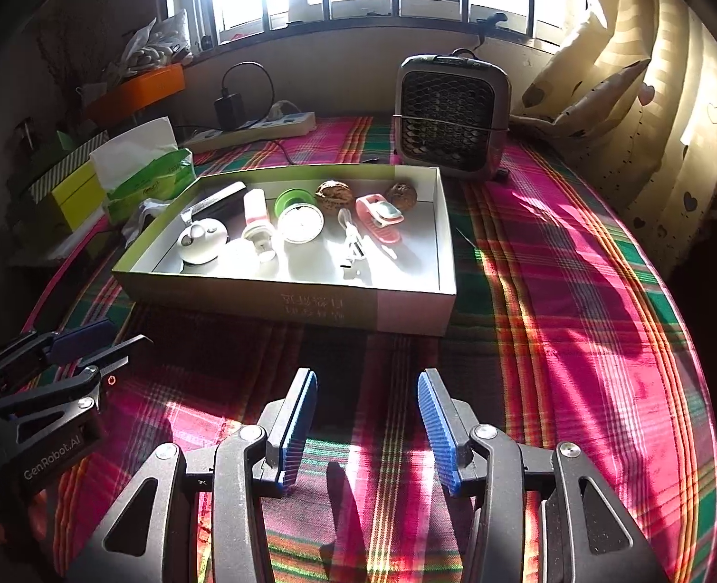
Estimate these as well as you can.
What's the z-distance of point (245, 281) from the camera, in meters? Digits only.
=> 0.146
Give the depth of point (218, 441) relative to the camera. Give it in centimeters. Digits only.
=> 12.3
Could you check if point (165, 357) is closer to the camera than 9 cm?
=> no
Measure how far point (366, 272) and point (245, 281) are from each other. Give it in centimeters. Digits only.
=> 8.1
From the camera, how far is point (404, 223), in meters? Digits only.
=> 0.229
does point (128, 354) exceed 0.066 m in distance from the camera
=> yes
